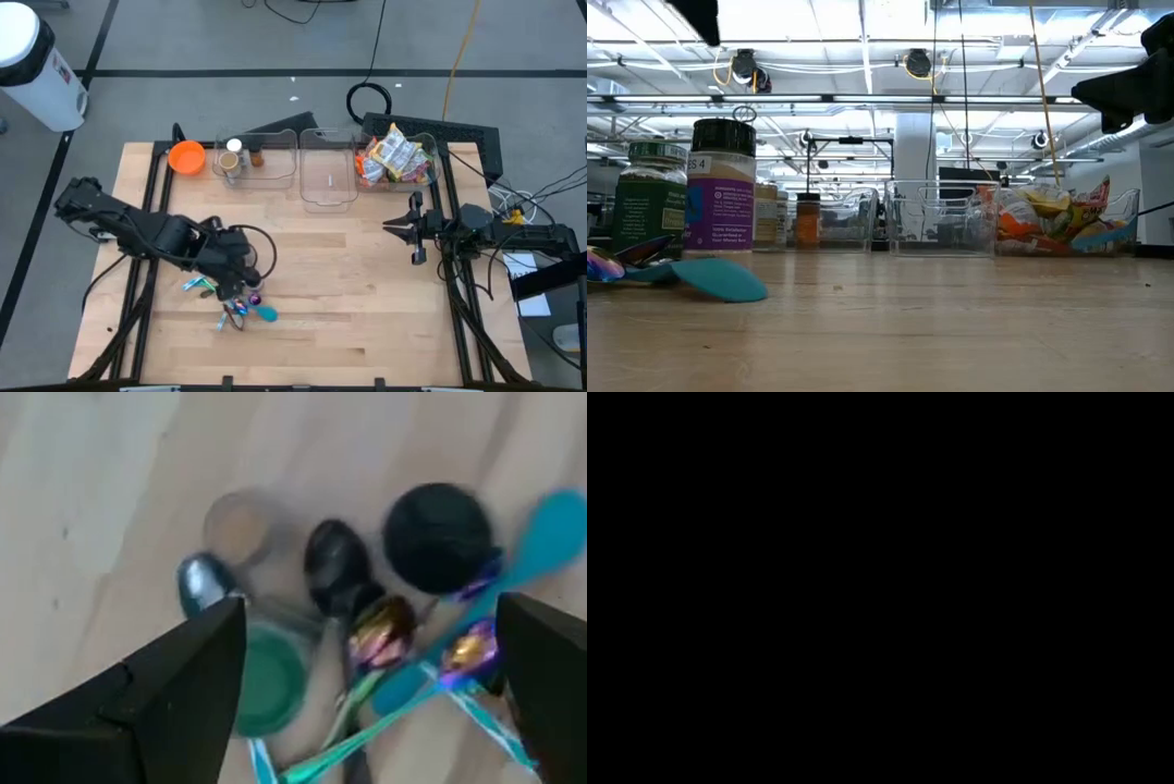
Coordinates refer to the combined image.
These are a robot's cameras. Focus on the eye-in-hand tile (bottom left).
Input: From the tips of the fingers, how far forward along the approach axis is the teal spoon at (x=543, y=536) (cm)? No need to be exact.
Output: Moving straight along its axis, the tool tip reaches the level of the teal spoon at (x=543, y=536) after 19 cm.
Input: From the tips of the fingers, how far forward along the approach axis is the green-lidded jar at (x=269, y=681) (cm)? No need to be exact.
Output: Moving straight along its axis, the tool tip reaches the level of the green-lidded jar at (x=269, y=681) after 8 cm.
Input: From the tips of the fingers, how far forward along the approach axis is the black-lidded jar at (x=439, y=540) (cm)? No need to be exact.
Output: Moving straight along its axis, the tool tip reaches the level of the black-lidded jar at (x=439, y=540) after 10 cm.
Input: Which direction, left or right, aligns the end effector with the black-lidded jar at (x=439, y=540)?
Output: Horizontally, the black-lidded jar at (x=439, y=540) is offset from the gripper to the right.
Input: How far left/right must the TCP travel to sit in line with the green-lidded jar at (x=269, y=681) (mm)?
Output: The left-right offset of the green-lidded jar at (x=269, y=681) with respect to the end effector is 30 mm left.
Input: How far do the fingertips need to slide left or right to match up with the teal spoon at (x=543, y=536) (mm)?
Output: Laterally, the teal spoon at (x=543, y=536) lies away from the gripper tips by 121 mm right.
